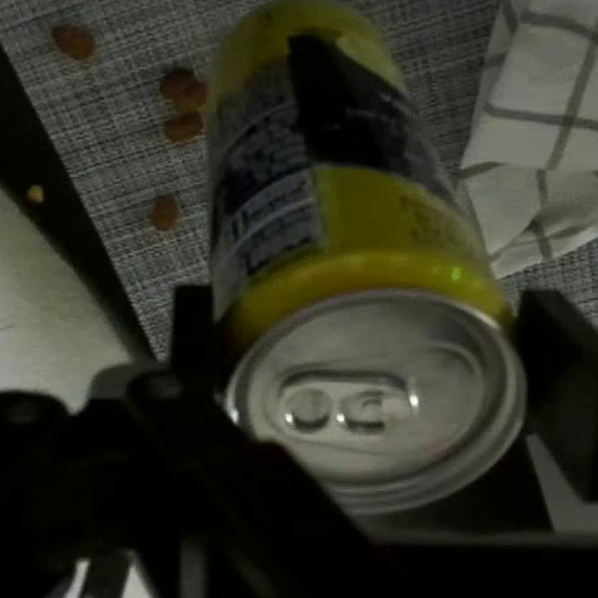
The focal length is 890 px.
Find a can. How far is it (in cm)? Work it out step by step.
Position in the image: (377, 216)
Edge pixels: (209, 281), (477, 230)
Apparent size = √((477 − 209)² + (281 − 230)²) = 273 px
Real size ≈ 4.9 cm
Depth = focal length × real size ÷ apparent size = 890 × 4.9 ÷ 273 = 16.0 cm
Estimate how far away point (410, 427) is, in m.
0.156
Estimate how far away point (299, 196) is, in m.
0.161
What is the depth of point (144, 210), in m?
0.418
